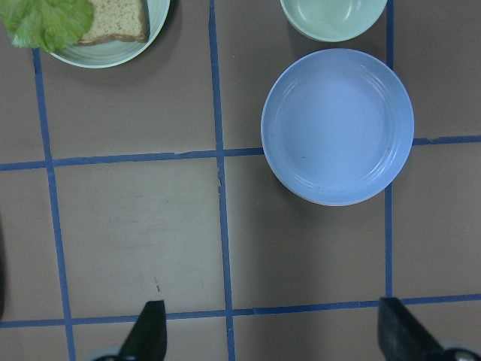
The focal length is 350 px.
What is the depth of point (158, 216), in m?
0.504
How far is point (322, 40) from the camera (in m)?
0.438
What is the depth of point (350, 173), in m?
0.493
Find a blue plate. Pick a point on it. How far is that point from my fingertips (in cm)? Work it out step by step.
Where the fingertips would meet: pixel (269, 307), depth ≈ 16.0 cm
Blue plate: pixel (338, 122), depth ≈ 48.7 cm
Forward = object depth - fingertip depth = 48.7 - 16.0 = 32.7 cm
Right of the fingertips ≈ 12.2 cm
Down from the fingertips ≈ -14.1 cm
Total distance = √(forward² + right² + down²) = √(32.7² + 12.2² + (-14.1)²) = 37.6 cm
